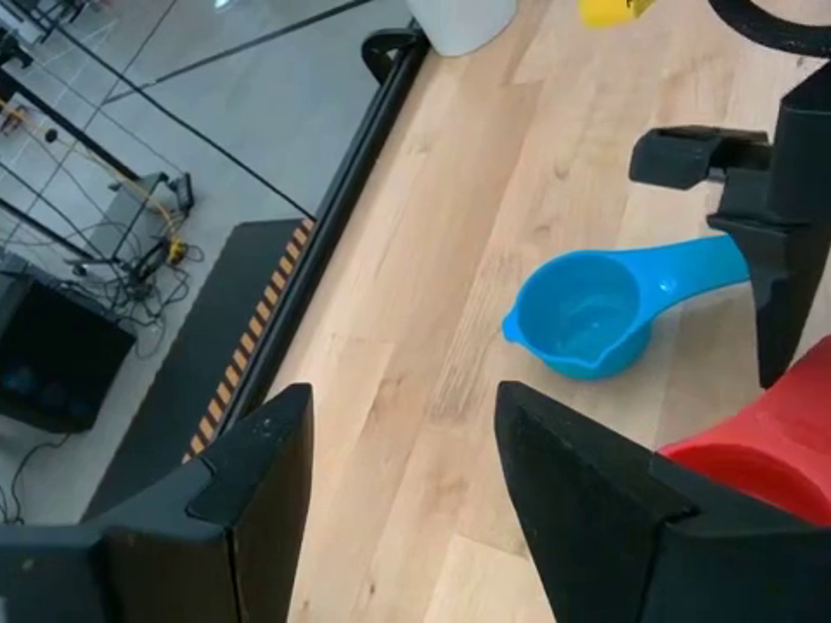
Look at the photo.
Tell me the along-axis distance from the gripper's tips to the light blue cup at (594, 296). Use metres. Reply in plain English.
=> Projected onto the approach axis, the distance from the fingertips to the light blue cup at (594, 296) comes to 0.227 metres.
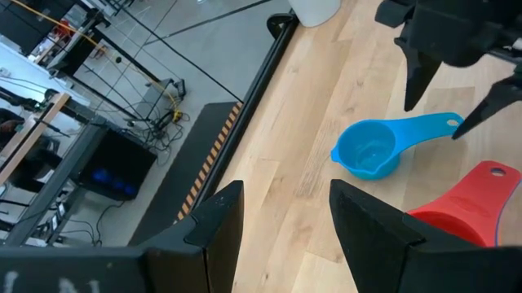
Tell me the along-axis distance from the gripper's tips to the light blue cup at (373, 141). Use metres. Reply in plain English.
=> Projected onto the approach axis, the distance from the fingertips to the light blue cup at (373, 141) comes to 0.228 metres.
